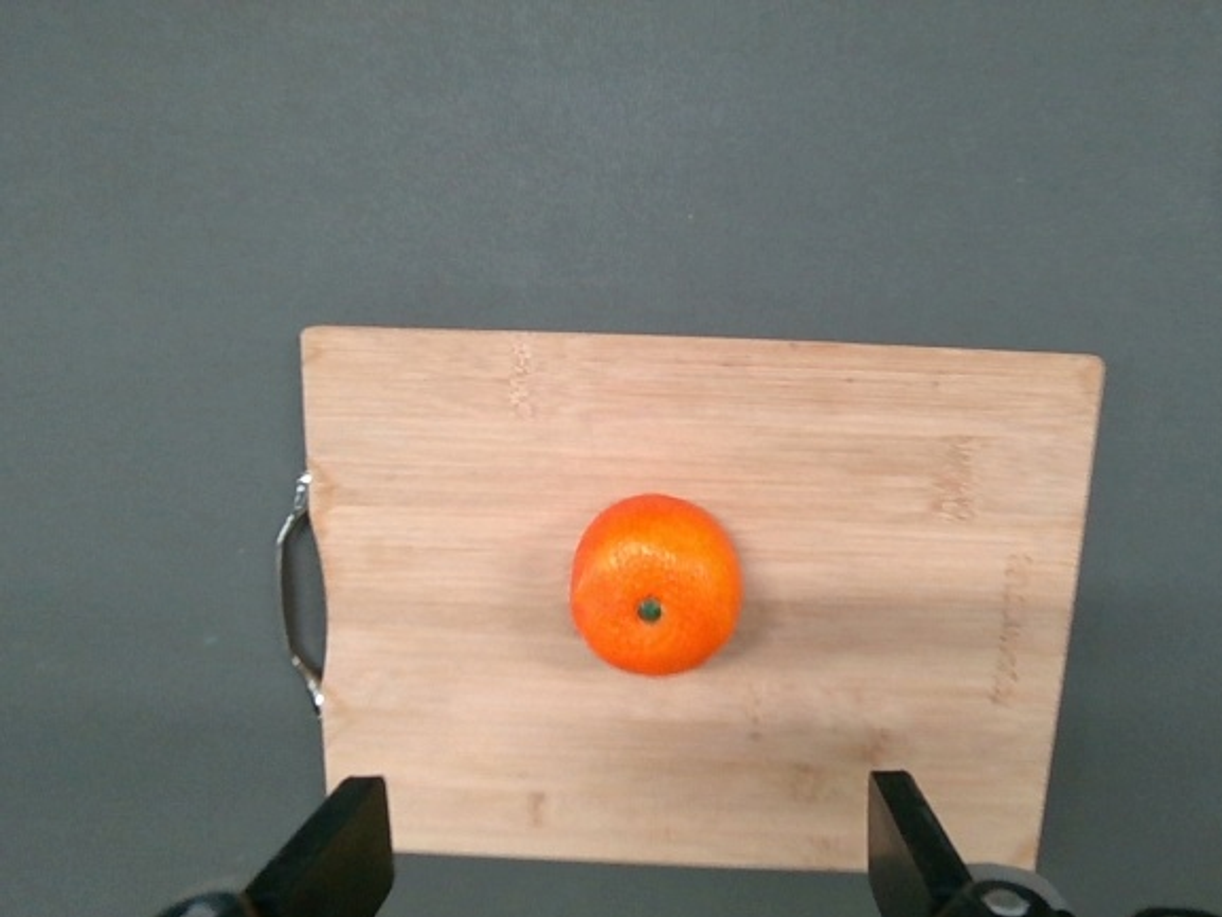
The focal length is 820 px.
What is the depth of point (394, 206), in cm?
34.0
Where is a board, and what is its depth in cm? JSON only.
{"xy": [896, 488], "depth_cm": 34.8}
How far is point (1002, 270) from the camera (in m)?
0.343
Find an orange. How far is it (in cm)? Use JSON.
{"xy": [657, 583], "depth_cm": 30.1}
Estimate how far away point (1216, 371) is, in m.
0.350
